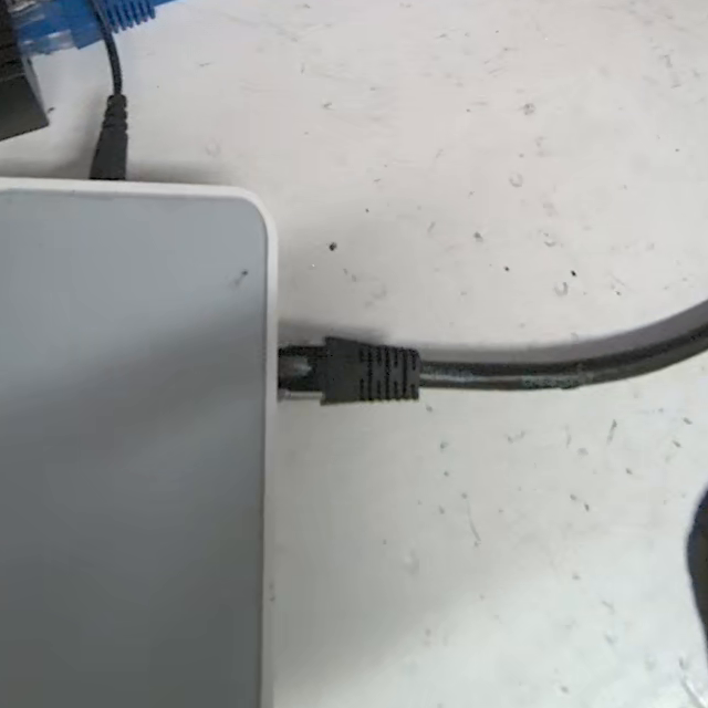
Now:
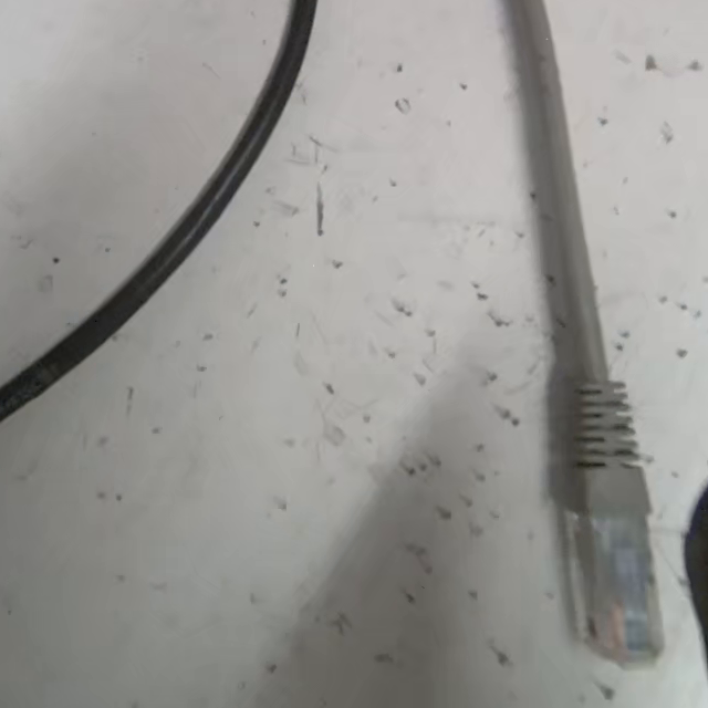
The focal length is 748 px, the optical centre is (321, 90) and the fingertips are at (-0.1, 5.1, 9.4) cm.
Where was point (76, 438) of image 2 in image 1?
[561, 436]
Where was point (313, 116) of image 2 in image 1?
out of view
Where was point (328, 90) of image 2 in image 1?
out of view
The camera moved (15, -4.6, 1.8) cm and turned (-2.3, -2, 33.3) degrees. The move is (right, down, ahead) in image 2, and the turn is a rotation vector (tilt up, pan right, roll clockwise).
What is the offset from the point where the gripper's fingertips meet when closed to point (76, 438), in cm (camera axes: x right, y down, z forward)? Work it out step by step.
In image 1: (561, 436)
Lens distortion: small
With the camera's turn undone = (561, 436) rotated by (2.3, 2, -33.3) degrees = (729, 212)
Disparity in x = 729 - 76 = 653 px
Pixels from centre = 729 - 321 = 408 px
Depth = (focal length · move right - pixels from centre · move ahead) / disparity = (748 · 15 - 408 · 1.8) / 653 = (11220 - 734.4) / 653 = 10485.6 / 653 = 16.1 cm
Right of the camera ≈ -5.3 cm
Down from the camera ≈ 7.0 cm
Offset = (right, down, depth) - fingertips = (-5.3, 7.0, 16.1) - (-0.1, 5.1, 9.4) = (-5.2, 1.9, 6.7) cm
Between the fingers? no
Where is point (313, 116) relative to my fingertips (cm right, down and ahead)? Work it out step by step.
In image 1: out of view, so can't triangulate
Depth ≈ 18.6 cm
Right of the camera = (x - centre x) · depth / focal length = (313 - 321) · 18.6 / 748 = -0.2 cm
Down from the camera = (y - centre y) · depth / focal length = (116 - 90) · 18.6 / 748 = 0.6 cm
Offset = (right, down, depth) - fingertips = (-0.2, 0.6, 18.6) - (-0.1, 5.1, 9.4) = (-0.1, -4.5, 9.2) cm
Between the fingers? no
